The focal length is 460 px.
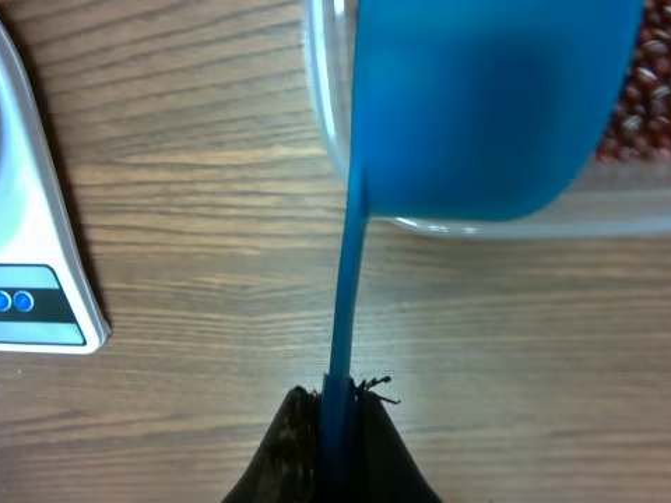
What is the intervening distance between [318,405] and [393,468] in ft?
0.093

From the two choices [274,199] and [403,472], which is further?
[274,199]

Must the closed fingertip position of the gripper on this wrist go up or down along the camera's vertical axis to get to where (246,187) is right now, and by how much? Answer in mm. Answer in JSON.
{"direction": "up", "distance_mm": 66}

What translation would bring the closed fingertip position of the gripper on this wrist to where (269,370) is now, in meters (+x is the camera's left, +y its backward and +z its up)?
(0.041, -0.173, -0.036)

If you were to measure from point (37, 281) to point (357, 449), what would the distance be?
0.236 m

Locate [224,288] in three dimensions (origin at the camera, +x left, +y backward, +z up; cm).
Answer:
(6.1, -25.1, -2.0)

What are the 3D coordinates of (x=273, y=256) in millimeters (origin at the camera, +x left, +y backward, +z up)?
(32, -239, -3)

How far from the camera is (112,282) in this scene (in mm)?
262

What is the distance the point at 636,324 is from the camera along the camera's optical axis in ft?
0.725

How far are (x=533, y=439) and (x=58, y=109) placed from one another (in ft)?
1.017

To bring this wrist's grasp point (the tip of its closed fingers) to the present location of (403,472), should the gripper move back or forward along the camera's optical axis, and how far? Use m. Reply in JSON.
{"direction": "back", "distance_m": 0.033}

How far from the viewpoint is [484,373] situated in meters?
0.245

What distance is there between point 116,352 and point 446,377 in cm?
19.9

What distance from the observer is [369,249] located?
8.99 inches

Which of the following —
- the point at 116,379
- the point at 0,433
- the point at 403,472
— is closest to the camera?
the point at 403,472

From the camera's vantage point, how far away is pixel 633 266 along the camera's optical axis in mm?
210

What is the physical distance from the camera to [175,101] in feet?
0.709

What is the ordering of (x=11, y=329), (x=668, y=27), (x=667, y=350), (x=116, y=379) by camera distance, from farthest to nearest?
1. (x=116, y=379)
2. (x=11, y=329)
3. (x=667, y=350)
4. (x=668, y=27)

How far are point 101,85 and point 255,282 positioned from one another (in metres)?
0.122

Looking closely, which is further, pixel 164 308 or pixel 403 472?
pixel 164 308

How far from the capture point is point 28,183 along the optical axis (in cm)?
22.1

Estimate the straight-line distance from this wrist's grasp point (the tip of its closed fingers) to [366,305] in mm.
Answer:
147

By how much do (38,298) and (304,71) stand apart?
0.619 feet

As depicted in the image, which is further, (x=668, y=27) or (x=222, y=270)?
(x=222, y=270)

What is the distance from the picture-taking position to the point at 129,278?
0.259 metres

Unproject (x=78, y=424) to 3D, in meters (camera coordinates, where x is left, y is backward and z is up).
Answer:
(0.174, -0.310, -0.117)

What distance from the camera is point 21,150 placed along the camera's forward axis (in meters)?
0.214
